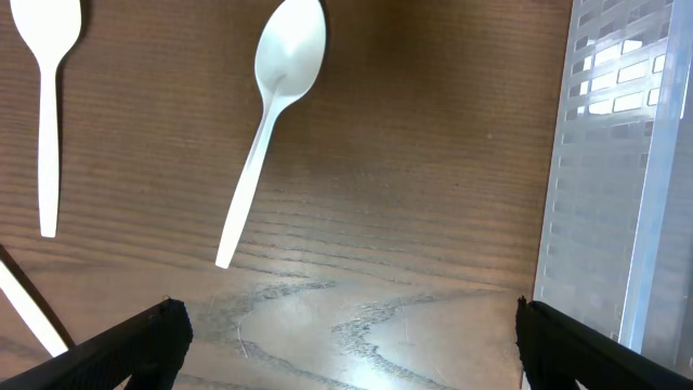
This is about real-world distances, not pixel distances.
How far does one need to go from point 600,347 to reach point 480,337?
0.604 ft

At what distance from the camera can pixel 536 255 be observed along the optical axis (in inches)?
8.99

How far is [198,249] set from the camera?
21.9cm

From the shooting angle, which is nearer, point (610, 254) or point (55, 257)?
point (610, 254)

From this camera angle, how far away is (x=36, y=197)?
21.1cm

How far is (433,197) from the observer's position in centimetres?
22.2

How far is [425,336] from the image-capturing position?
0.756 ft

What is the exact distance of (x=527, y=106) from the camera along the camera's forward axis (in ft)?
0.722

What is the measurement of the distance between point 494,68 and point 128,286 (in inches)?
10.47

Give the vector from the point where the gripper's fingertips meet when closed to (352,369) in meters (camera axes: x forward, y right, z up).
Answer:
(0.135, 0.003, -0.081)

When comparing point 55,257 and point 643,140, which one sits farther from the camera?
point 55,257

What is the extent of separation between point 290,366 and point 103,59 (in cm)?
22.1

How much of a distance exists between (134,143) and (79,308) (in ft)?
0.362

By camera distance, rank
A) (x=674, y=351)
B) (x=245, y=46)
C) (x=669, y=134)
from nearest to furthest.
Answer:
(x=669, y=134) → (x=245, y=46) → (x=674, y=351)

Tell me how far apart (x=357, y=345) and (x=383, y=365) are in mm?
23

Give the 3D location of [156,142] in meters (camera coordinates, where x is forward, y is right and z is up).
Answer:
(0.211, -0.116, 0.032)

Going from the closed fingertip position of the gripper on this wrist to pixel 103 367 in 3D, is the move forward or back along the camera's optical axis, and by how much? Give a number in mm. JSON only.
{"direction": "back", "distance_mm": 29}

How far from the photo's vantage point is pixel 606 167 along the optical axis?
0.170 m

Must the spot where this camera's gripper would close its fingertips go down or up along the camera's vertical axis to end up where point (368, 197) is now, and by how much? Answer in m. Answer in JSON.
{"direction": "up", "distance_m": 0.032}

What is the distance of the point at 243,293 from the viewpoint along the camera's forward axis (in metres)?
0.223

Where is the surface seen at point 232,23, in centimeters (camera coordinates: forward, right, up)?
(20.6, -6.9, 10.2)

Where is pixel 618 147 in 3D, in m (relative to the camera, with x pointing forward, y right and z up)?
(0.163, 0.126, 0.022)

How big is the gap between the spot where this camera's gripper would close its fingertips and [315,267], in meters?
0.130

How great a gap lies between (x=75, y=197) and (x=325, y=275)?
0.526ft

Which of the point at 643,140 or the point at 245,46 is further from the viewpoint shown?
the point at 245,46

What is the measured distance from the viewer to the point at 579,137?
0.196 metres

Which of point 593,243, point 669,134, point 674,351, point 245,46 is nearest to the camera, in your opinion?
point 669,134
